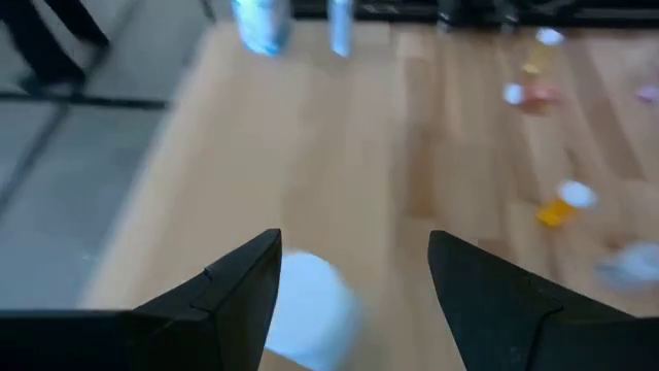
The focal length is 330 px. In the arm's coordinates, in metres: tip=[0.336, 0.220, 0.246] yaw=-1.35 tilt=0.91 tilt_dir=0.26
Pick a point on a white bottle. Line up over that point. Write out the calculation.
White bottle: pixel (262, 15)
Going straight down, the gripper lands at: (359, 316)
Offset right in the picture: about -0.076 m
Offset up in the picture: about 0.245 m
Picture right, in the arm's axes = (cos(yaw), sin(yaw)) = (cos(-1.35), sin(-1.35)) = (0.219, -0.976)
Picture up, in the arm's axes = (-sin(yaw), cos(yaw)) = (0.976, 0.219)
Move = offset right * picture right + offset up * picture up = -0.076 * (0.219, -0.976) + 0.245 * (0.976, 0.219) = (0.222, 0.128) m
New position = tip + move = (0.336, 0.220) + (0.222, 0.128) = (0.558, 0.348) m
Length of the move = sqrt(0.222^2 + 0.128^2) = 0.256 m
Lined up before the move (within 0.02 m)? 0.256 >= 0.02, so no
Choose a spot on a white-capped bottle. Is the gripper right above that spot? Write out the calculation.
White-capped bottle: pixel (344, 45)
Going straight down, the gripper lands at: (359, 316)
Offset right in the picture: about -0.004 m
Offset up in the picture: about 0.240 m
Picture right, in the arm's axes = (cos(yaw), sin(yaw)) = (cos(-1.35), sin(-1.35)) = (0.219, -0.976)
Picture up, in the arm's axes = (-sin(yaw), cos(yaw)) = (0.976, 0.219)
Move = offset right * picture right + offset up * picture up = -0.004 * (0.219, -0.976) + 0.240 * (0.976, 0.219) = (0.233, 0.056) m
New position = tip + move = (0.336, 0.220) + (0.233, 0.056) = (0.569, 0.276) m
Length of the move = sqrt(0.233^2 + 0.056^2) = 0.240 m
Lined up (within 0.02 m)? 0.240 >= 0.02, so no
